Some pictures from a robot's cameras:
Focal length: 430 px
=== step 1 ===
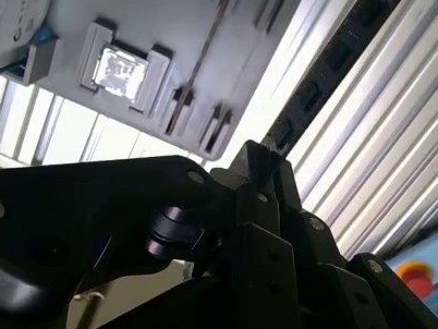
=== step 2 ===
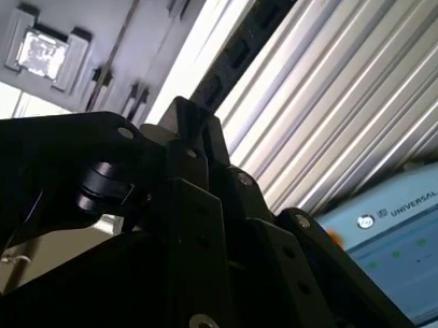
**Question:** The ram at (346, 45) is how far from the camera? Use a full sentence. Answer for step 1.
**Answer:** From where the picture was taken, the ram at (346, 45) is about 13.7 cm away.

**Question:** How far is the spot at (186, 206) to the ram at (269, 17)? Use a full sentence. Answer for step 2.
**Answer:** The actual distance between the spot at (186, 206) and the ram at (269, 17) is close to 7.8 cm.

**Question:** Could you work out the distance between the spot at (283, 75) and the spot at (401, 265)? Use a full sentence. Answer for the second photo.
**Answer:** A string stretched from the spot at (283, 75) to the spot at (401, 265) would measure 25.0 cm.

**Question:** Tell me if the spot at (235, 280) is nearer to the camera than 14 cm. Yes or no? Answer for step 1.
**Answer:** Yes

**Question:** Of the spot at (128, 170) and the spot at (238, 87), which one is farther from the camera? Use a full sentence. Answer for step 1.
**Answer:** Looking at the spot at (238, 87) and the spot at (128, 170), the one further back is the spot at (238, 87).

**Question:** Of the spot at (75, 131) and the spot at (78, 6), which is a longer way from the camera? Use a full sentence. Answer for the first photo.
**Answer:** Ranking the spot at (75, 131) and the spot at (78, 6) by depth, the farther comes out as the spot at (75, 131).

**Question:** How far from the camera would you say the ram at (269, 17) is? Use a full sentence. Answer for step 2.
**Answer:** Relative to the camera, the ram at (269, 17) sits at a depth of 13.8 cm.

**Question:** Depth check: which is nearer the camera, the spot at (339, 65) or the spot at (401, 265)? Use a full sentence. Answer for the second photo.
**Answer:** Between the spot at (401, 265) and the spot at (339, 65), the nearer to the camera turns out to be the spot at (339, 65).

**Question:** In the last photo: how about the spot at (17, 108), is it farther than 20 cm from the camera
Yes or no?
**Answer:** Yes

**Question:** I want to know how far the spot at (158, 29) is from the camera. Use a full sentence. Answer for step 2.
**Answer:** The scene depth at the spot at (158, 29) is 34.5 cm.

